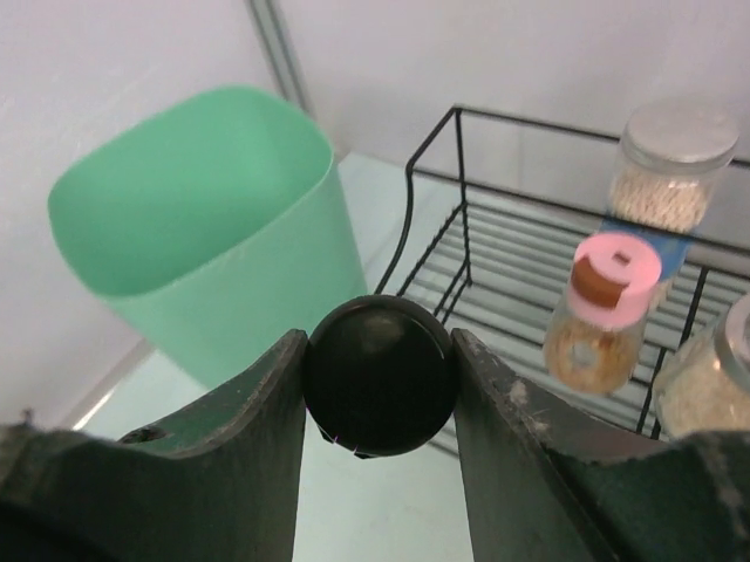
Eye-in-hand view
toward the pink-lidded jar at (594, 340), the camera-relative depth direction for the rack at (486, 278): closer
The direction the pink-lidded jar at (594, 340) must move sideways to be horizontally centred in the image is left.
